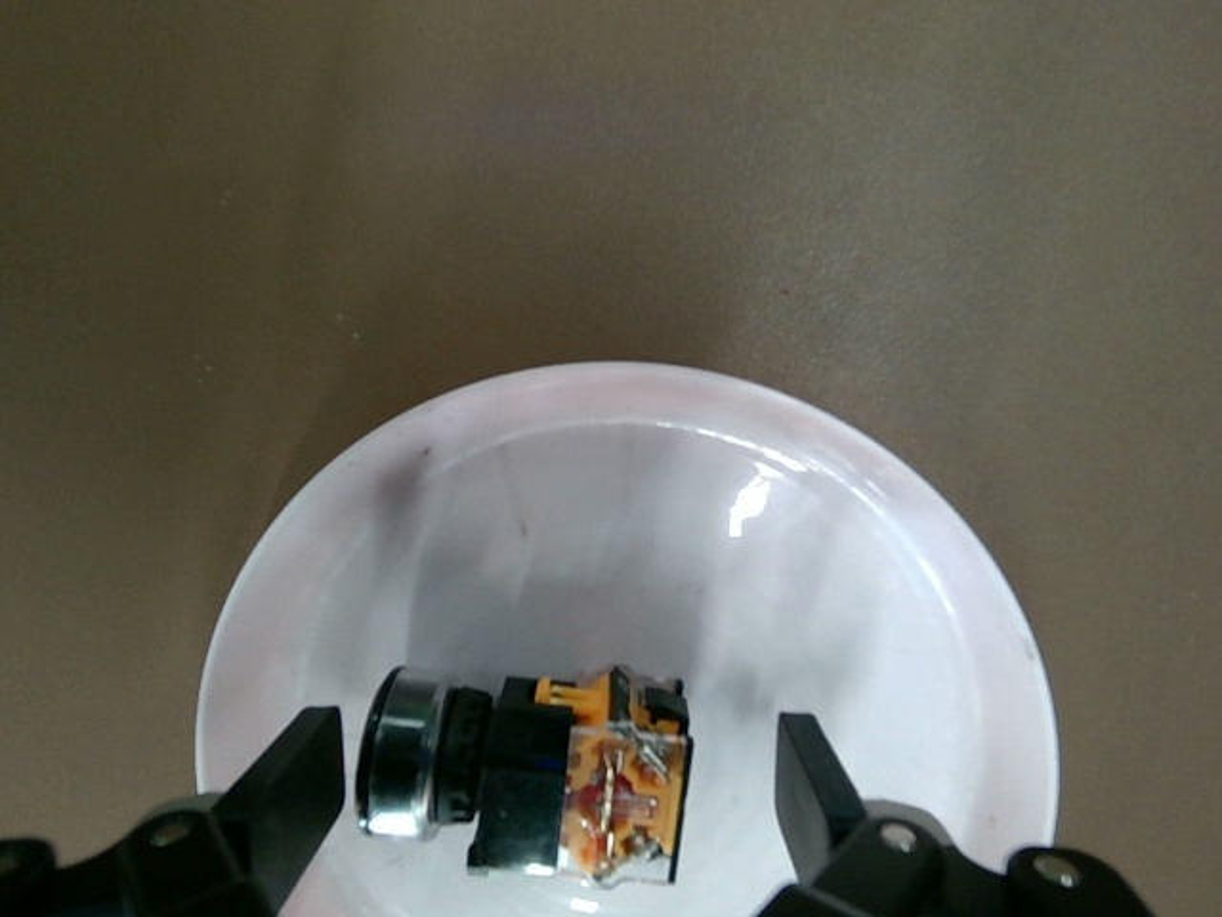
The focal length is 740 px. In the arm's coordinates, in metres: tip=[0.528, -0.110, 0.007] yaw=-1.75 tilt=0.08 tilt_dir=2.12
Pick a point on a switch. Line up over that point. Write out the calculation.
Switch: pixel (575, 774)
Going straight down, the gripper lands at: (566, 730)
Error right in the picture ≈ 0.003 m
Error up in the picture ≈ 0.000 m
Picture right, in the arm's axes = (cos(yaw), sin(yaw)) = (cos(-1.75), sin(-1.75)) = (-0.178, -0.984)
Picture up, in the arm's axes = (-sin(yaw), cos(yaw)) = (0.984, -0.178)
Move = error right · picture right + error up · picture up = 0.003 · (-0.178, -0.984) + 0.000 · (0.984, -0.178) = (-0.001, -0.003) m
New position = tip + move = (0.528, -0.110) + (-0.001, -0.003) = (0.527, -0.113) m
Distance to move = √((-0.001)² + (-0.003)²) = 0.003 m
Lined up to begin with (within 0.02 m)? 0.003 < 0.02, so yes
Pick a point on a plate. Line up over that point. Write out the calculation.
Plate: pixel (631, 518)
Going straight down, the gripper lands at: (566, 730)
Error right in the picture ≈ 0.014 m
Error up in the picture ≈ 0.045 m
Picture right, in the arm's axes = (cos(yaw), sin(yaw)) = (cos(-1.75), sin(-1.75)) = (-0.178, -0.984)
Picture up, in the arm's axes = (-sin(yaw), cos(yaw)) = (0.984, -0.178)
Move = error right · picture right + error up · picture up = 0.014 · (-0.178, -0.984) + 0.045 · (0.984, -0.178) = (0.042, -0.022) m
New position = tip + move = (0.528, -0.110) + (0.042, -0.022) = (0.570, -0.132) m
Distance to move = √(0.042² + (-0.022)²) = 0.047 m
Lined up to begin with (within 0.02 m)? 0.047 ≥ 0.02, so no
